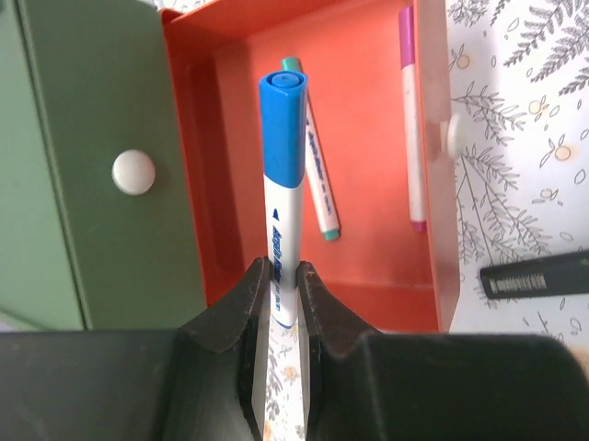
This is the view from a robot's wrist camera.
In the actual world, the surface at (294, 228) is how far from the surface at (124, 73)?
Approx. 13.7cm.
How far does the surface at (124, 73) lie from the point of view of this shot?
Approx. 18.9cm.
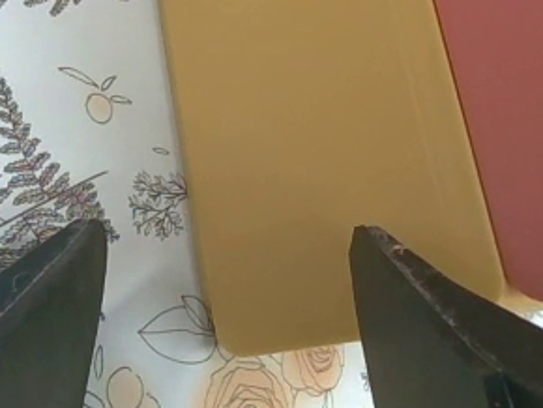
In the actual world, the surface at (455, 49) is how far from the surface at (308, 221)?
Approx. 5.0cm.
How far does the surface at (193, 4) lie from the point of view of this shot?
Approx. 19.3cm.
